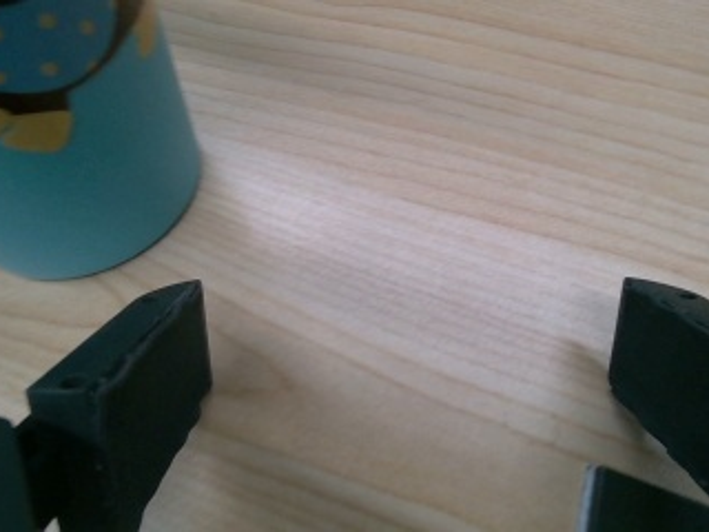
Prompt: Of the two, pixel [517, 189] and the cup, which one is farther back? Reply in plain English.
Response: Looking at pixel [517, 189] and the cup, the one further back is pixel [517, 189].

